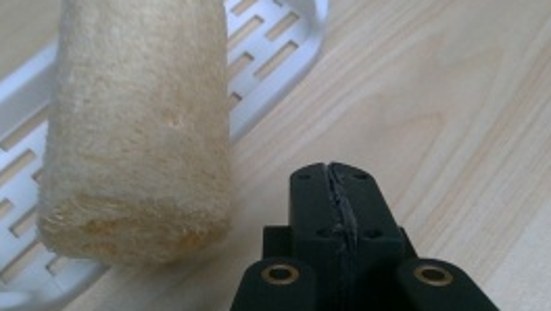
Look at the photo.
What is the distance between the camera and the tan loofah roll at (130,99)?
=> Approximately 0.112 metres
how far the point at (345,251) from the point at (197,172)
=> Approximately 0.050 metres
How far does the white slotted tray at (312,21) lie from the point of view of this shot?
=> Approximately 0.174 metres
